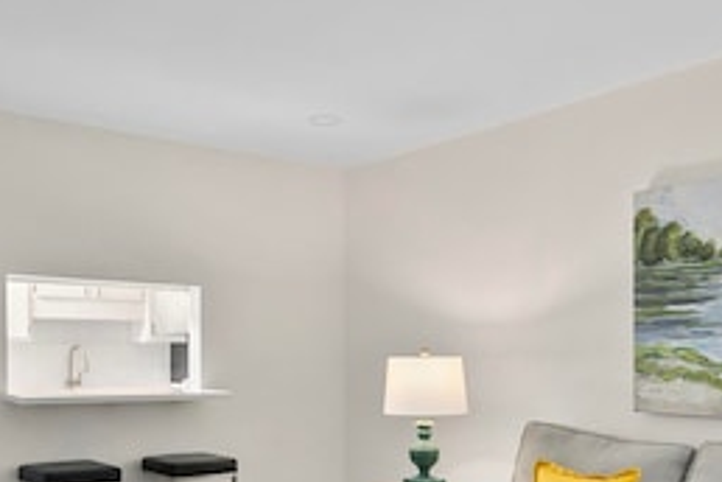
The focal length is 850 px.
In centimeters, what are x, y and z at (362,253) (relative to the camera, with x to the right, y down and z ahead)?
(-1, 9, 521)

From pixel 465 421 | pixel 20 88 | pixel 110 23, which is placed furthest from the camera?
pixel 465 421

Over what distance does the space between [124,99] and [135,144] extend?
23.9 inches

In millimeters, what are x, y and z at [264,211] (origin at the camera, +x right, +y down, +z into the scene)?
(-581, -158, 4980)

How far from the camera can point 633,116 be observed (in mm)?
3919

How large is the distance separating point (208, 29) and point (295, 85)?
0.70m

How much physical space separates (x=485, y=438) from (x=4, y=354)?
2.42 meters

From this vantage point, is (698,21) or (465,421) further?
(465,421)

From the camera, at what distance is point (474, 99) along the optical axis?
4.06 metres

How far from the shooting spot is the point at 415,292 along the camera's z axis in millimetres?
4819

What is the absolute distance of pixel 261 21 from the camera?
3084 mm

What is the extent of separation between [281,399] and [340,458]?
0.57 metres

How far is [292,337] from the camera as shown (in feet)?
16.4

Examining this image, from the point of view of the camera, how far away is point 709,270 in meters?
3.54

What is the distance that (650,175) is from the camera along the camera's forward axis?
3828 millimetres

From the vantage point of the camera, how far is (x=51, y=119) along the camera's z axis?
4135mm

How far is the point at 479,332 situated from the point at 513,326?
0.21 metres

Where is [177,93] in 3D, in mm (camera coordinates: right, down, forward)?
(-834, -646, 3835)

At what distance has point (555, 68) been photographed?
3689mm

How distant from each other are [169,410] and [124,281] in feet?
2.40

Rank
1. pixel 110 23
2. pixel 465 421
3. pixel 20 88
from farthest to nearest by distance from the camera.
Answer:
1. pixel 465 421
2. pixel 20 88
3. pixel 110 23

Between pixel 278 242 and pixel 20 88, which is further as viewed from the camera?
pixel 278 242

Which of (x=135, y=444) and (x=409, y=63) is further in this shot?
(x=135, y=444)
